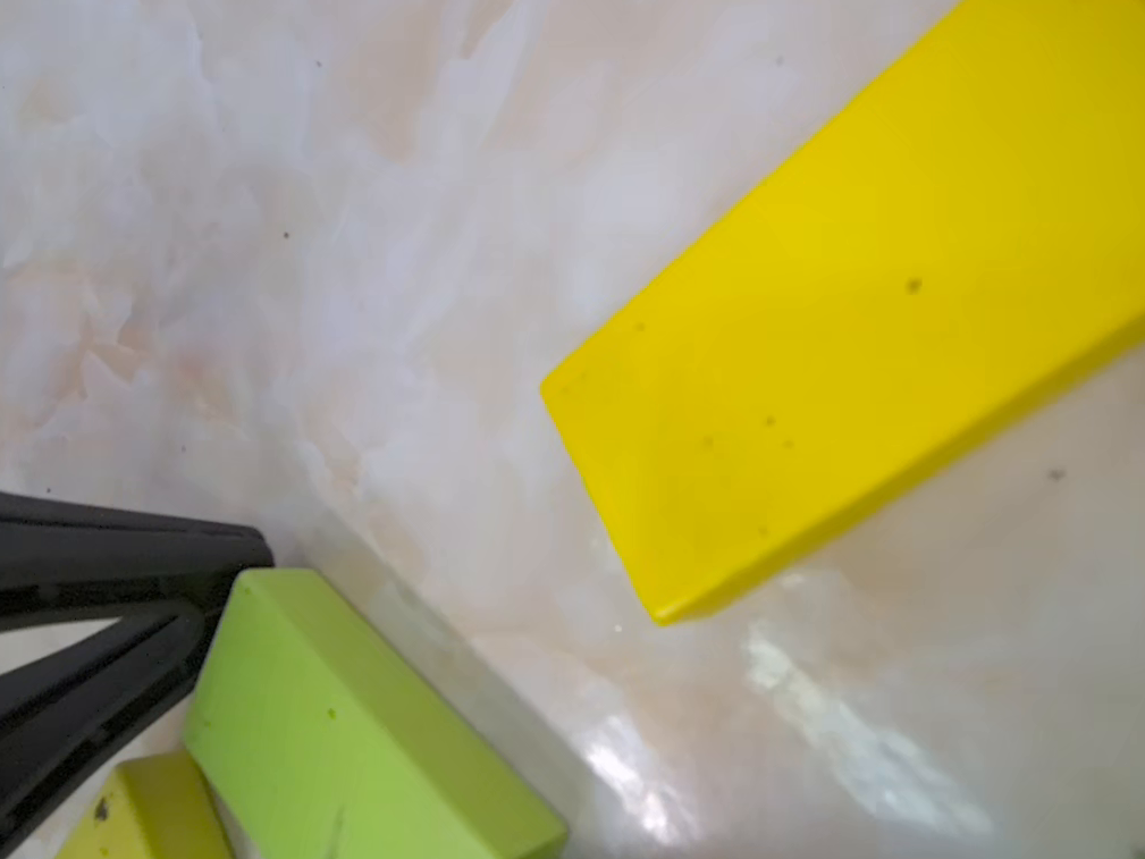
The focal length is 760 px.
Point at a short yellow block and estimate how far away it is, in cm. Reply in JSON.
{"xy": [1051, 178], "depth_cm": 6.2}
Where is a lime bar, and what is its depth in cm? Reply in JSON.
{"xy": [377, 802], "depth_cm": 9.7}
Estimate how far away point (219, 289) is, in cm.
14.9
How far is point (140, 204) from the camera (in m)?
0.167
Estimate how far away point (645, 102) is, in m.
0.100
